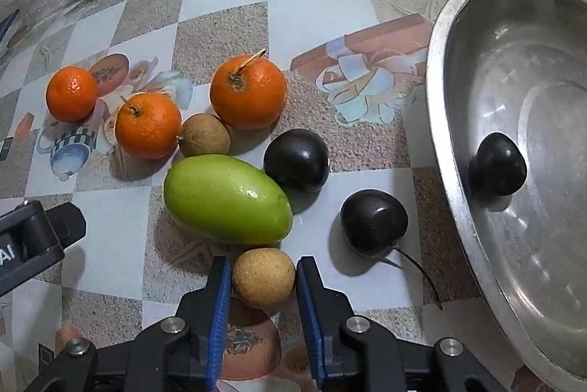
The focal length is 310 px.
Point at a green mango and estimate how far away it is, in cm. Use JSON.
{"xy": [227, 200], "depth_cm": 11.7}
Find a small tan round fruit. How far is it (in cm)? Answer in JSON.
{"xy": [264, 277], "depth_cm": 11.4}
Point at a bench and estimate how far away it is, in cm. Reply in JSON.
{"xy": [219, 1], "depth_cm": 19.7}
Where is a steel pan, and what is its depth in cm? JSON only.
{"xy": [439, 90], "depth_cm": 10.6}
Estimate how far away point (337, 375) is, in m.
0.06
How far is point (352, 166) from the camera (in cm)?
14.0
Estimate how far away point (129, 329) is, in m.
0.14
